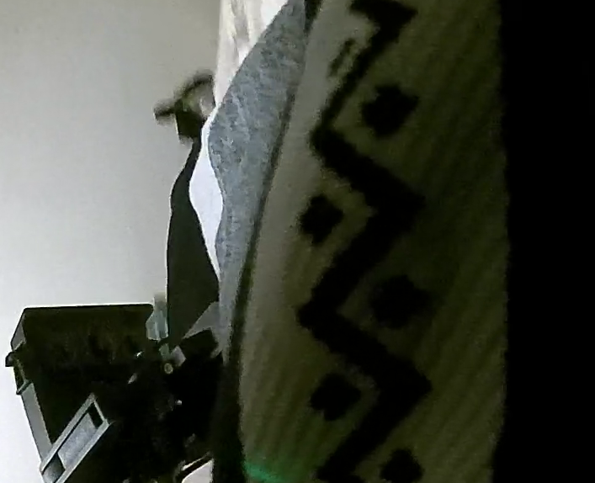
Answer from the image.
distance from camera to the surface at (x=174, y=50) (m): 1.82
the surface at (x=151, y=3) camera depth (m): 1.79
the surface at (x=106, y=4) camera distance (m): 1.75
d(the surface at (x=106, y=4), the surface at (x=184, y=38)) (m): 0.35
straight-line distance the surface at (x=44, y=17) to the surface at (x=174, y=50) (m): 0.55
distance camera to the surface at (x=135, y=23) (m): 1.78
